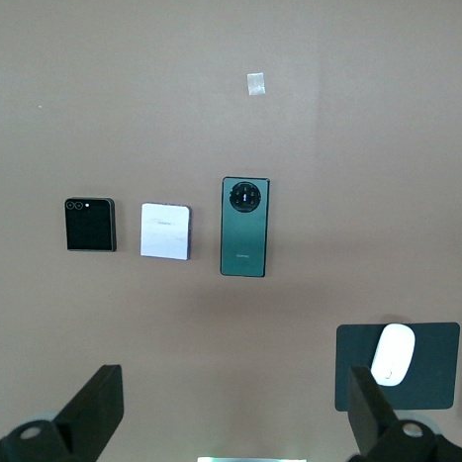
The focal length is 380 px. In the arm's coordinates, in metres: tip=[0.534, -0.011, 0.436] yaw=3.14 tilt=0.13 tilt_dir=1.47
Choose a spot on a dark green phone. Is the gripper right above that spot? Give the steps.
Dark green phone: pixel (244, 195)
Going straight down, the gripper lands at: (257, 208)
Offset right in the image ~ -0.018 m
Offset up in the image ~ 0.021 m
Image right, in the arm's axes = (cos(yaw), sin(yaw)) = (cos(3.14), sin(3.14)) = (-1.000, 0.002)
Image up, in the arm's axes = (-sin(yaw), cos(yaw)) = (-0.002, -1.000)
Move = offset right * image right + offset up * image up = -0.018 * (-1.000, 0.002) + 0.021 * (-0.002, -1.000) = (0.018, -0.021) m
Target = tip + move = (0.534, -0.011) + (0.018, -0.021) = (0.552, -0.032) m
Length of the move = sqrt(0.018**2 + (-0.021)**2) = 0.028 m
Lined up (within 0.02 m)? 0.028 >= 0.02, so no
